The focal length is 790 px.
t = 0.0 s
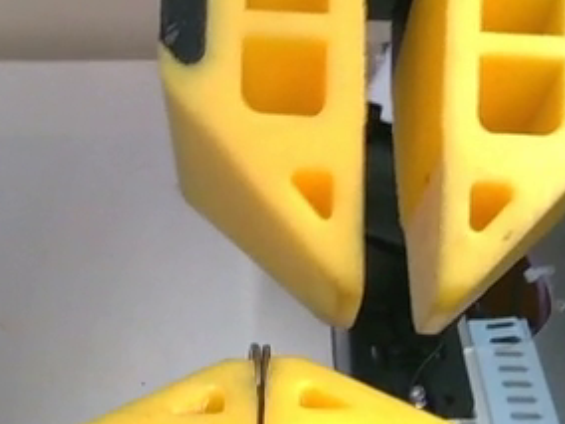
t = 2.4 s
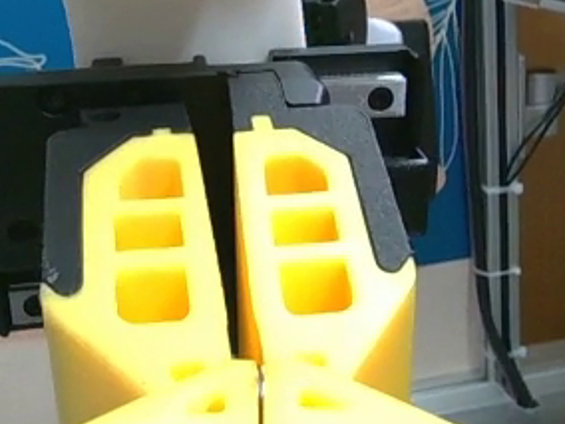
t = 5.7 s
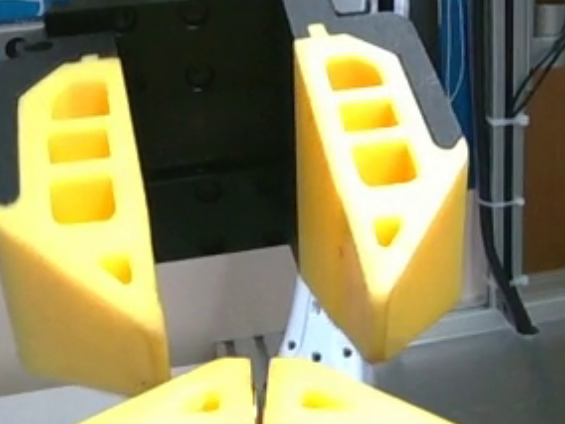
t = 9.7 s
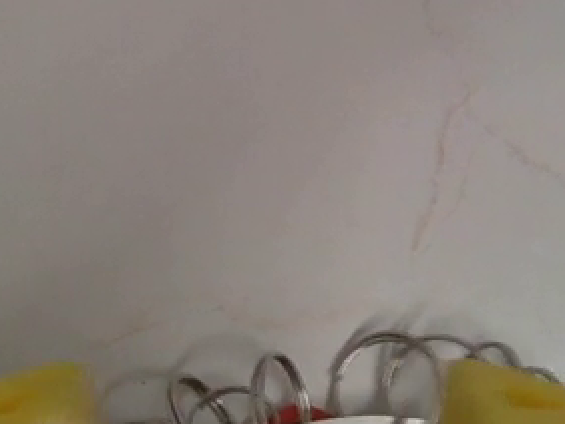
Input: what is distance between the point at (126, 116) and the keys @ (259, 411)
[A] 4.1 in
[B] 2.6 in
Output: B
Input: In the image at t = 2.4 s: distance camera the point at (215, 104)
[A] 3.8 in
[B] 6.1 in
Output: B
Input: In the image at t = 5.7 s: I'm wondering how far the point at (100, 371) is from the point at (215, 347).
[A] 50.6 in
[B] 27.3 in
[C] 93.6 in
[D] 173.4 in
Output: B
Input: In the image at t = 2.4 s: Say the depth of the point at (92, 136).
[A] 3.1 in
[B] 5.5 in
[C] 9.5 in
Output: B
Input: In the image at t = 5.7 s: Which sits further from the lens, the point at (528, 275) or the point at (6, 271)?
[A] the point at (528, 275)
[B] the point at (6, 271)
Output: A
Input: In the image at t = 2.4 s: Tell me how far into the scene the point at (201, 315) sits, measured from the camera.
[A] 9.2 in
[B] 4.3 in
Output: B
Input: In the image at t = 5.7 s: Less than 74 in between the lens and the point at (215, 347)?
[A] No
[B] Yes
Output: B
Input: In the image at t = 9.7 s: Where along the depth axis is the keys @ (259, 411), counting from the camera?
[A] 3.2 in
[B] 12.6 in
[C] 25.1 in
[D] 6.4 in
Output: D
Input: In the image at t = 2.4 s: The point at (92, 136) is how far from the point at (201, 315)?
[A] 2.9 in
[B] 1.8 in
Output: B
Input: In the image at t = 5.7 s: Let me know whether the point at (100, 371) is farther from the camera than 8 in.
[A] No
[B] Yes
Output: A
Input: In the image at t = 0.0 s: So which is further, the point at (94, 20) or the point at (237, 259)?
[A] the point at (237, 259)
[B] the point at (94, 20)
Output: B
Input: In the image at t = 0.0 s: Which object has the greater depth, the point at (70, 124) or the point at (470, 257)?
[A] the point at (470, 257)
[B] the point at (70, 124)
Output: B
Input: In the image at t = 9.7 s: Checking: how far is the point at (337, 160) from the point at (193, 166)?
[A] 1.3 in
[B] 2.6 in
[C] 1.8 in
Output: A
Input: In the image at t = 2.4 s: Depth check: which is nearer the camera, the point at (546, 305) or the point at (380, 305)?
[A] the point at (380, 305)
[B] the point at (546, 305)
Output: A
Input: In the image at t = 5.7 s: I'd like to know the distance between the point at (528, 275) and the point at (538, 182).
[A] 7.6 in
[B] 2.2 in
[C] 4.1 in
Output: A
